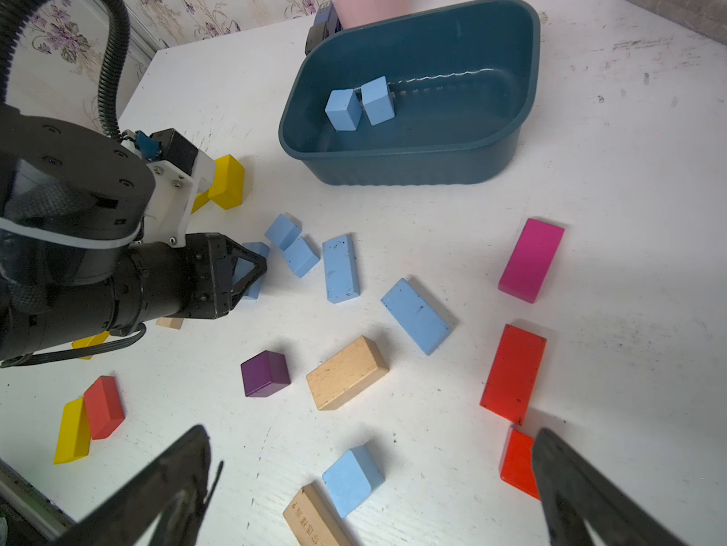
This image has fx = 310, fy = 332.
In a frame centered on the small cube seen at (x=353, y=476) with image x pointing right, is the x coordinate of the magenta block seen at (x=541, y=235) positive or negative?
positive
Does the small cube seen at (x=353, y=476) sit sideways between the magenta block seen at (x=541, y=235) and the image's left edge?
yes
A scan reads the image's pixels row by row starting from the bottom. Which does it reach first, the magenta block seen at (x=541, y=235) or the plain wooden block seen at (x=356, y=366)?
the plain wooden block
